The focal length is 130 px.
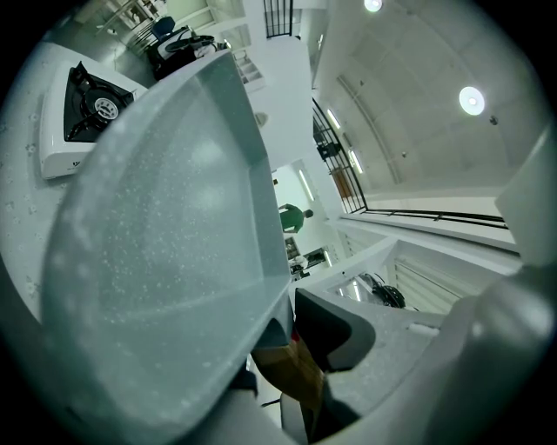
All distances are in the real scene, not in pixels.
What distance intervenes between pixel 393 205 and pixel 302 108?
4487 millimetres

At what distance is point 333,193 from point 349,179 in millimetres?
805

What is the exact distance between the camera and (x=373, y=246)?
64.37 inches

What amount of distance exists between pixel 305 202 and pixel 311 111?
321.9 centimetres

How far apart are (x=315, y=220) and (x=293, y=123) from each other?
11.977 feet

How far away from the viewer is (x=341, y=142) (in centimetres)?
584.0

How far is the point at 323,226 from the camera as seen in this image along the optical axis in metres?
5.200

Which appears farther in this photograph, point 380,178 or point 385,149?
point 380,178

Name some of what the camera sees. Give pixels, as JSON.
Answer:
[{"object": "pan", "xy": [165, 243]}, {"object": "stove", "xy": [90, 108]}]

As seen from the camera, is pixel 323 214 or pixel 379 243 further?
pixel 323 214

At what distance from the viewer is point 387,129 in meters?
3.646

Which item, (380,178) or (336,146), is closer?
(336,146)

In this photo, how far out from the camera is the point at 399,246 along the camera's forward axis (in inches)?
56.86

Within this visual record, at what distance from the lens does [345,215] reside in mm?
3632

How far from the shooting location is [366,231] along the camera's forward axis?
2252mm

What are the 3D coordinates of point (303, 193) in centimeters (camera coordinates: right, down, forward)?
(91.9, -115.7, 491.5)

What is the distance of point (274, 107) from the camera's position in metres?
2.114

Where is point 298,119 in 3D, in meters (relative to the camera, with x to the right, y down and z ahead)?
(0.372, -2.070, 2.193)
